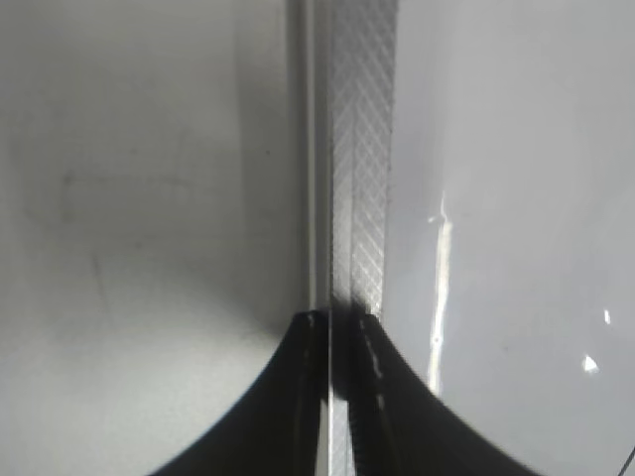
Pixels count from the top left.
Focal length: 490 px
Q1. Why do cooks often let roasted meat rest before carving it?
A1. Resting helps the meat keep more of its juices when it is cut.

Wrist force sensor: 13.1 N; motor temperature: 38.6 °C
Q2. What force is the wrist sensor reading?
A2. The wrist force sensor is reading 13.1 N.

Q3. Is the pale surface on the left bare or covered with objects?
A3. Bare, apart from faint marks

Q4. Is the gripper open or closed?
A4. The gripper looks closed, with its two dark fingertips nearly touching.

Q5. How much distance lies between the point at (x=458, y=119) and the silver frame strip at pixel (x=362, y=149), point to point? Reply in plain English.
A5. Roughly 2.9 cm in a straight line.

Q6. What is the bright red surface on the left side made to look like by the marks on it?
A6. It's grey, not red; the marks look like faint smudges

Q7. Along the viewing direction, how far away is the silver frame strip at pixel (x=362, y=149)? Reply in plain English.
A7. It's about 11.2 cm away.

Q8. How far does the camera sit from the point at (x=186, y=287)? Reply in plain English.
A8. The depth is 11.3 cm.

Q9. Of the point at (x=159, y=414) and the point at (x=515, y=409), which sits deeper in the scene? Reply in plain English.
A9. The more distant is the point at (x=515, y=409).

